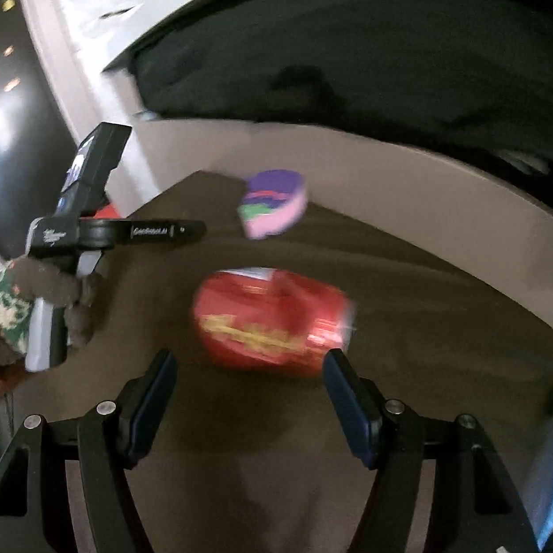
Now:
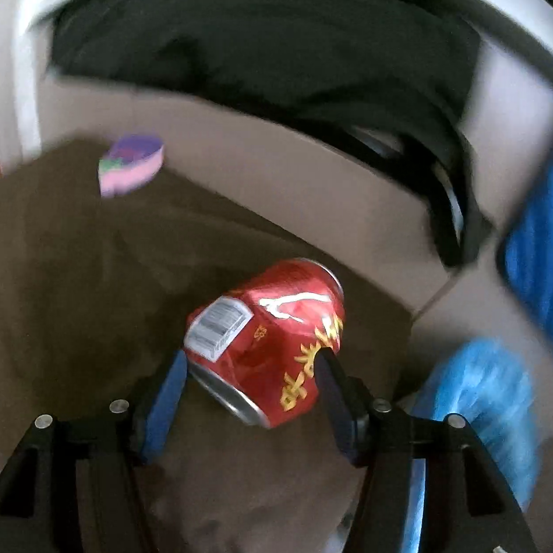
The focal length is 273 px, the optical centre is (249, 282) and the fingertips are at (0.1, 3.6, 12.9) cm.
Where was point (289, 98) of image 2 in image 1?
[431, 124]
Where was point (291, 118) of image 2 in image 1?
[434, 143]
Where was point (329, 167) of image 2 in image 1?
[482, 193]
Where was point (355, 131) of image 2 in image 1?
[502, 154]
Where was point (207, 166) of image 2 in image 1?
[355, 199]
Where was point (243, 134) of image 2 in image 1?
[389, 164]
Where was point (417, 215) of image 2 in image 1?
out of view
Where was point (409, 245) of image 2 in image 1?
out of view
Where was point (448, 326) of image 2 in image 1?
out of view
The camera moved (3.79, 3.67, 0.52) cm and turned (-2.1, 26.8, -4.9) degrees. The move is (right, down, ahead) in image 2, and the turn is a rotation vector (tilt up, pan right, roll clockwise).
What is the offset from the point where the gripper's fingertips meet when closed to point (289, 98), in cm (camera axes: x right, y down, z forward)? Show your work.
In image 1: (431, 124)
Lens distortion: too large to triangulate
Depth ≈ 19.8 cm
Right of the camera ≈ 3.5 cm
Down from the camera ≈ -16.1 cm
From the fingertips = (right, down, depth) - fingertips = (3.5, -16.1, 19.8) - (0.1, 3.6, 12.9) = (3.4, -19.7, 6.9) cm
If I closed now, would that point be between the fingertips? no
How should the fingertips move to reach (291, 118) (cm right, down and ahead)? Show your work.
In image 1: (434, 143)
Lens distortion: large, but it has little effect on this depth
Corrected for the turn = (434, 143) rotated by (2.1, -26.8, 4.9) degrees = (295, 165)
Disparity in y = 165 - 118 = 47 px
Pixels from centre = 165 - 282 = -117 px
Depth = (focal length × move down - pixels from centre × move ahead) / disparity = (273 × 3.67 - (-117) × 0.52) / 47 = (1001.91 - (-60.84)) / 47 = 1062.75 / 47 = 22.6 cm
Right of the camera ≈ 4.0 cm
Down from the camera ≈ -15.8 cm
From the fingertips = (right, down, depth) - fingertips = (4.0, -15.8, 22.6) - (0.1, 3.6, 12.9) = (3.9, -19.4, 9.7) cm
If I closed now, would that point be between the fingertips? no
